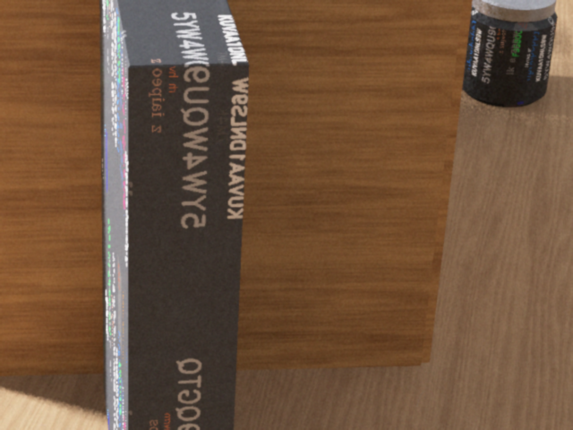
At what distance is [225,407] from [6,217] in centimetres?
23.8

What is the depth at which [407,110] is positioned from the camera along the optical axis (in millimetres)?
931

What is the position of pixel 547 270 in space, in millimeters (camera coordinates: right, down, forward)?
(189, 40, 1139)

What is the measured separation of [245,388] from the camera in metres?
0.998

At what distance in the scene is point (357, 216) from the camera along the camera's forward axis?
96.5 centimetres

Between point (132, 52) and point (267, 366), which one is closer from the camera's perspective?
point (132, 52)

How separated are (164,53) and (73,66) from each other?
22.5 cm

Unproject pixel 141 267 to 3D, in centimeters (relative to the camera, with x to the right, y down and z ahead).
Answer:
(-6.6, 2.4, 71.8)

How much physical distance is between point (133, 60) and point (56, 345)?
0.360 metres

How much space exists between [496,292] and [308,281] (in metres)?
0.184

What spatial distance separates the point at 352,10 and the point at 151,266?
24.6 cm

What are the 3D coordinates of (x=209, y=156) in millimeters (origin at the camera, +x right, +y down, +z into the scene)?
(-34, -26, 694)

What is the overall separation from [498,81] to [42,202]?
0.538 meters

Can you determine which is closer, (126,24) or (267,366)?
(126,24)

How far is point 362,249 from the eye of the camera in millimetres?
977

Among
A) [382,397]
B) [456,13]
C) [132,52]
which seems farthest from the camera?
[382,397]

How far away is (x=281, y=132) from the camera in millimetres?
929

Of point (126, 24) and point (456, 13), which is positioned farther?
point (456, 13)

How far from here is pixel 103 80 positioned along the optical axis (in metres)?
0.851

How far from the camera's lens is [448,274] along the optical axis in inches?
44.37

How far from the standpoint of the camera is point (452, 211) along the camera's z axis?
120.5cm

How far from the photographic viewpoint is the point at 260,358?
1012 mm

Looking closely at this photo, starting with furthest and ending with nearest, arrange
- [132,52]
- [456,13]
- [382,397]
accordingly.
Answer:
[382,397] > [456,13] > [132,52]
